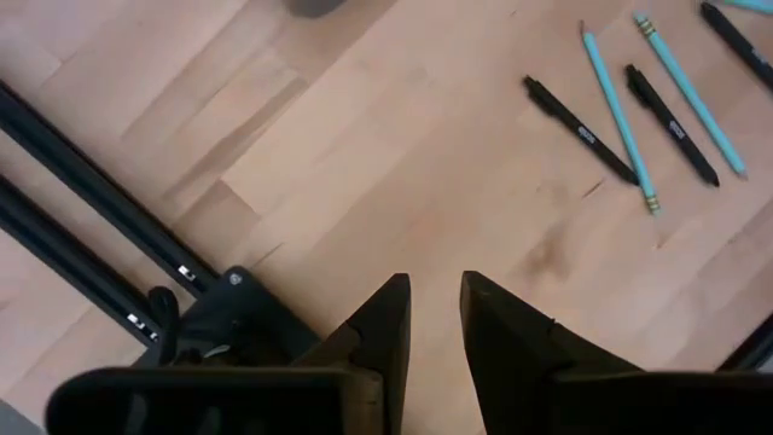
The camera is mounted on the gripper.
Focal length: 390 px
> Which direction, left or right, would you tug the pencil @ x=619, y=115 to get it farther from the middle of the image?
Right.
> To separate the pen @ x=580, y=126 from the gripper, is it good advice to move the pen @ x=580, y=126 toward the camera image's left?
No.
